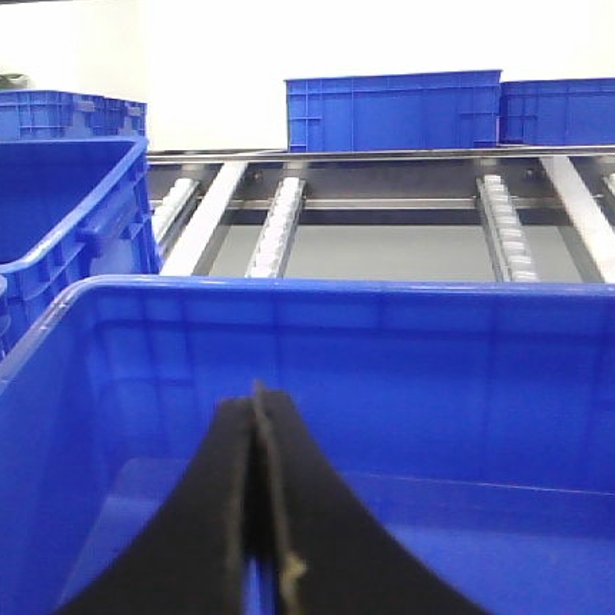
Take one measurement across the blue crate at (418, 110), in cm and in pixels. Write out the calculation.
Actual span: about 42.0 cm
Edges: (287, 115), (496, 108)
Apparent span = sqrt((496 - 287)^2 + (115 - 108)^2) = 209 px
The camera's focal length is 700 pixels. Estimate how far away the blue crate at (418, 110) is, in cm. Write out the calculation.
Depth = focal length * actual span / apparent span = 700 * 42.0 / 209 = 140.7 cm
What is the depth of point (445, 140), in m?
1.457
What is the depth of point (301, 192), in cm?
109.6
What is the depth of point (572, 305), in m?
0.431
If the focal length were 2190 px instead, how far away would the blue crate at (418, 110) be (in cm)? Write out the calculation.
Depth = focal length * actual span / apparent span = 2190 * 42.0 / 209 = 440.1 cm
